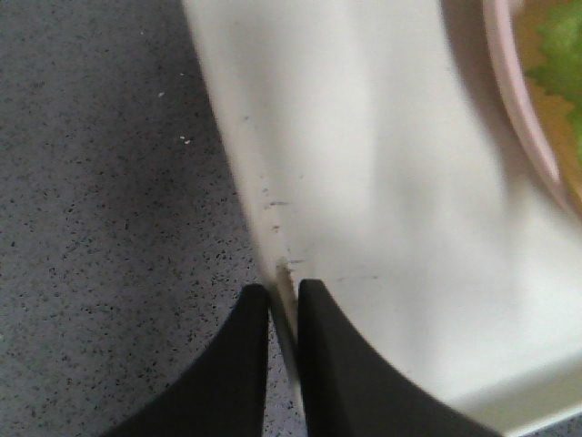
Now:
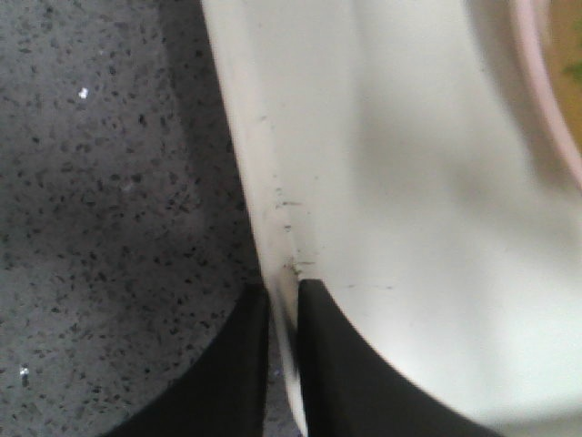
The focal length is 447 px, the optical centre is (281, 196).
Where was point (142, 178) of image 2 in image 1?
[194, 138]
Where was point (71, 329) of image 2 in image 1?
[154, 201]
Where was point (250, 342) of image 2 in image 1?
on the gripper
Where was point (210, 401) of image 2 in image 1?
on the gripper
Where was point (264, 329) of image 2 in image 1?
on the gripper
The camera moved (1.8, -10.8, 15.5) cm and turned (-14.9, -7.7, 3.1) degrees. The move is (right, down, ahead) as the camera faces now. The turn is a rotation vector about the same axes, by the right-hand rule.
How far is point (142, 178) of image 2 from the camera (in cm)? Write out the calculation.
Same point in image 1: (194, 138)
Lens distortion: small
Corrected for the turn = (194, 138) rotated by (14.9, 7.7, -3.1) degrees = (245, 18)
Disparity in y = 18 − 178 = -160 px
Pixels from centre = 18 − 196 = -178 px
Depth = (focal length × move down − pixels from centre × move ahead) / disparity = (447 × (-10.8) − (-178) × 15.5) / (-160) = (-4827.6 − (-2759)) / (-160) = -2068.6 / (-160) = 12.9 cm
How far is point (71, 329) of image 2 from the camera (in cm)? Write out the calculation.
Same point in image 1: (154, 201)
Lens distortion: small
Corrected for the turn = (154, 201) rotated by (14.9, 7.7, -3.1) degrees = (212, 89)
Disparity in y = 89 − 329 = -240 px
Pixels from centre = 89 − 196 = -107 px
Depth = (focal length × move down − pixels from centre × move ahead) / disparity = (447 × (-10.8) − (-107) × 15.5) / (-240) = (-4827.6 − (-1658.5)) / (-240) = -3169.1 / (-240) = 13.2 cm
